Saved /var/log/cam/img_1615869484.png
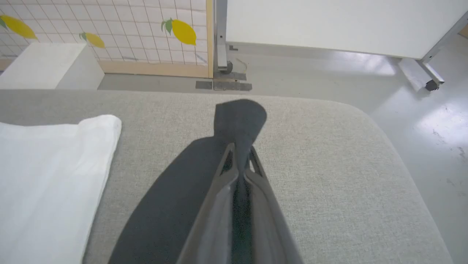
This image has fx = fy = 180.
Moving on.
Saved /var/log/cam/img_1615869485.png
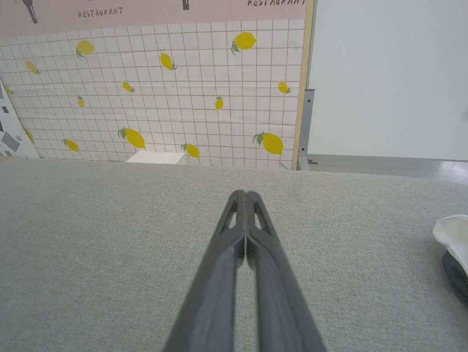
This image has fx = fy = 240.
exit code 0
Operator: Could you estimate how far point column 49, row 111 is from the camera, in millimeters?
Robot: 1060 millimetres
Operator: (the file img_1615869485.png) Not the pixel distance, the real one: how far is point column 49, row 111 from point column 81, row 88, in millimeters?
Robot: 232 millimetres
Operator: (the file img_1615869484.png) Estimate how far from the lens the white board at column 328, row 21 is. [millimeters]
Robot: 761 millimetres
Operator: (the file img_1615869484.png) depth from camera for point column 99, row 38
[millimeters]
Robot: 650 millimetres
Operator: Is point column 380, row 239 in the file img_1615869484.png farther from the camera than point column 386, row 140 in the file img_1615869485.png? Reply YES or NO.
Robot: NO
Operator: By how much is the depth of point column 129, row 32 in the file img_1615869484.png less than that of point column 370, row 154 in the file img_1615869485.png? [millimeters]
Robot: 416 millimetres
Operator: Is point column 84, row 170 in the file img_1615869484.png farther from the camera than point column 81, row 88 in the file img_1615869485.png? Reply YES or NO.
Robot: NO
